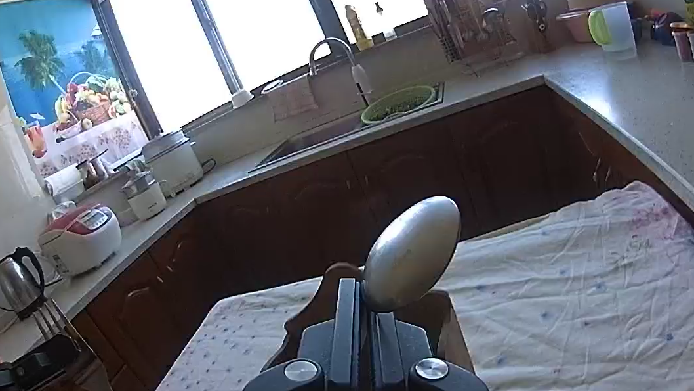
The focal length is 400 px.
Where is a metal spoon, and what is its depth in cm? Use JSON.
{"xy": [409, 255], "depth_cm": 10.1}
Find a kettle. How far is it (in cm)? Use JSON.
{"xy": [20, 281], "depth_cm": 95.9}
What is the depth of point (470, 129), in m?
1.197
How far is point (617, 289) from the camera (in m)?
0.340
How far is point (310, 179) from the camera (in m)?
1.383
